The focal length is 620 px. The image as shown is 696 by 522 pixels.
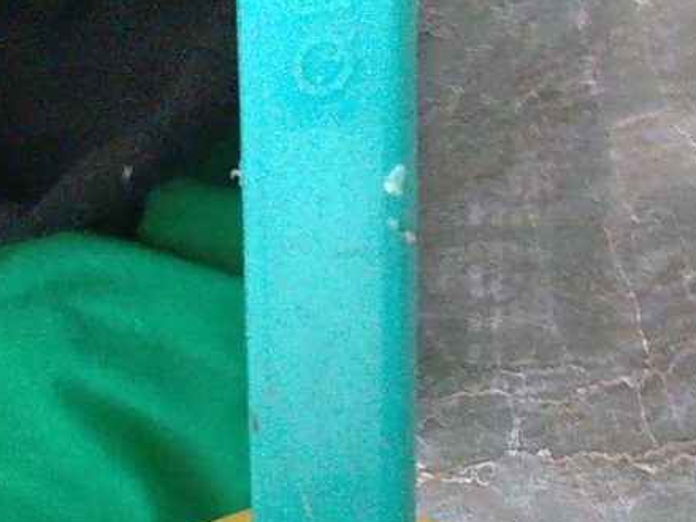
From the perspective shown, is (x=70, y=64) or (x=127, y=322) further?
(x=70, y=64)

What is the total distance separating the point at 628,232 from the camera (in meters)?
0.141

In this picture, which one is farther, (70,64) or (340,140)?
(70,64)

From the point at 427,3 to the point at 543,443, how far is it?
0.369 ft

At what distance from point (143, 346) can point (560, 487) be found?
105mm

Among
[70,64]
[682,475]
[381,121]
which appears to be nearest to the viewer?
[381,121]

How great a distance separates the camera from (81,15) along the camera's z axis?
0.586 feet

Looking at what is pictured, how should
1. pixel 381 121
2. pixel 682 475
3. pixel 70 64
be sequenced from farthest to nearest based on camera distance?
1. pixel 70 64
2. pixel 682 475
3. pixel 381 121

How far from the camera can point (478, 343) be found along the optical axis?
156 millimetres

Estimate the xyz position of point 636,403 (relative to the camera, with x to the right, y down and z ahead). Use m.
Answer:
(0.065, 0.032, 0.140)

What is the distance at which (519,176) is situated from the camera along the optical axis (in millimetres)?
151

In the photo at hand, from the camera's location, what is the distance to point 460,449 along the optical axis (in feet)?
0.521

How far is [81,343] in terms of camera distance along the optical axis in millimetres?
144

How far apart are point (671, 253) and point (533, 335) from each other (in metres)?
0.035

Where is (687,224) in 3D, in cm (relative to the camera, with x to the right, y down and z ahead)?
(7.2, -0.8, 13.6)

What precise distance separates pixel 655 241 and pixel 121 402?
0.125m

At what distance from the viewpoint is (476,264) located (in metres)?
0.156

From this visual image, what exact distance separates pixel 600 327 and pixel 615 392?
0.015 metres

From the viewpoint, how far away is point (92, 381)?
5.55 inches

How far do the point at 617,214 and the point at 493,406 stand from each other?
54mm

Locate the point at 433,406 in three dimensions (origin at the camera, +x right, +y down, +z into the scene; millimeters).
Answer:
(22, 38, 162)

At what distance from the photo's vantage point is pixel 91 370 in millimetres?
142

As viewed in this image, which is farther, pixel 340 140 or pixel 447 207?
pixel 447 207
